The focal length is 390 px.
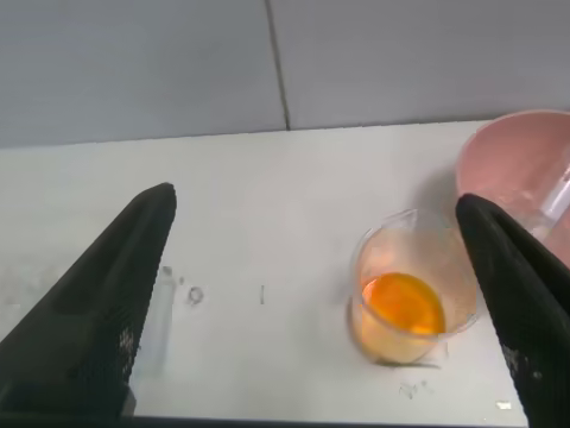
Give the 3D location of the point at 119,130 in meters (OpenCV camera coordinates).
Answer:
(-0.189, -0.096, 0.440)

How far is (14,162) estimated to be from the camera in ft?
1.52

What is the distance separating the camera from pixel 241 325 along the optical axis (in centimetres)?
33.0

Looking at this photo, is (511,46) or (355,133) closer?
(511,46)

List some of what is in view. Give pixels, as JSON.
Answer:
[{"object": "beaker", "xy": [405, 303]}]

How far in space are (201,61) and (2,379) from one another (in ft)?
1.12

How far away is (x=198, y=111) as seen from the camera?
1.355 ft

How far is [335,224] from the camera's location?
36.9 centimetres

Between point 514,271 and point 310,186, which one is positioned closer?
point 514,271

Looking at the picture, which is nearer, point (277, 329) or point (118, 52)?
point (277, 329)

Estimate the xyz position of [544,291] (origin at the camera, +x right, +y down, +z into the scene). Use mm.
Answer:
(56, 17, 83)

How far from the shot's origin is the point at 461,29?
0.32 metres

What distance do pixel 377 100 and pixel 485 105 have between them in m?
0.11

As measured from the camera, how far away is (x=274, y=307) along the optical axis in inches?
13.18

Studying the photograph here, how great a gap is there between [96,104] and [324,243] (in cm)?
28.0

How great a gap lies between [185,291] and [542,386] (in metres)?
0.31

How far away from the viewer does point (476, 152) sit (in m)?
0.32

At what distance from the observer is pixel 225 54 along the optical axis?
350 millimetres
